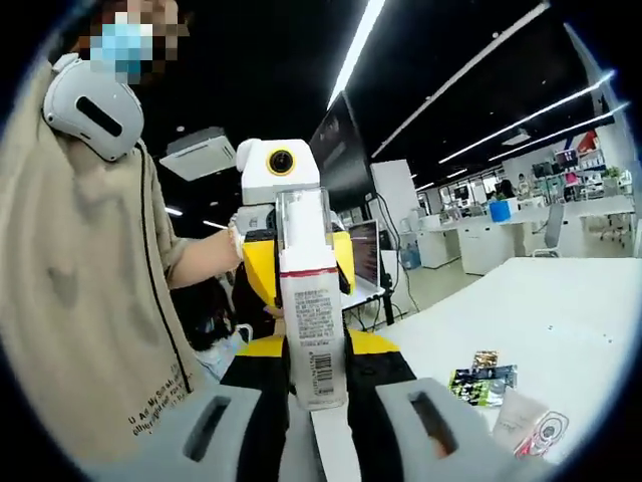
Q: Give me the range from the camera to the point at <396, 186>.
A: 428.1 cm.
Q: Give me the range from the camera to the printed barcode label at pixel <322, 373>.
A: 9.1 cm.
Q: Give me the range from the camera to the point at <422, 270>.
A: 342.5 cm.
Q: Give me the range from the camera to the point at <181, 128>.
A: 182.6 cm.
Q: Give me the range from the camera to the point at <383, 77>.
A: 188.1 cm.
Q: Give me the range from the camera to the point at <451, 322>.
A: 53.3 cm.
